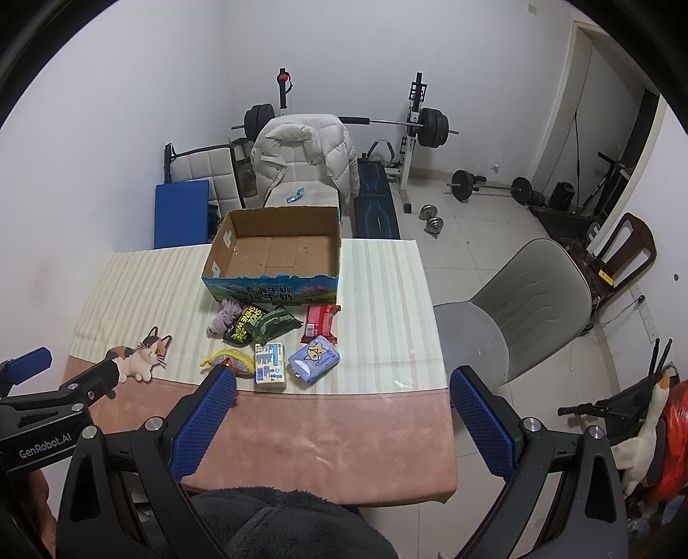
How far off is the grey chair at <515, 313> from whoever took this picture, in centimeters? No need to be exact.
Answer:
79
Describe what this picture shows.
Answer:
A table with an open cardboard box, several small packages and soft toys stands in a white-walled room with exercise equipment and chairs, with black and blue grippers in the foreground.
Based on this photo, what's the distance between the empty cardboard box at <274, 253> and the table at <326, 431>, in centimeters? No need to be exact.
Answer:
48
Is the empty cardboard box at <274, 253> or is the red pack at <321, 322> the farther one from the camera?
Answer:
empty cardboard box
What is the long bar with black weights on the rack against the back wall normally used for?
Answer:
It is used for lifting weights to build strength.
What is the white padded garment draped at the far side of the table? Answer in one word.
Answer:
Jacket
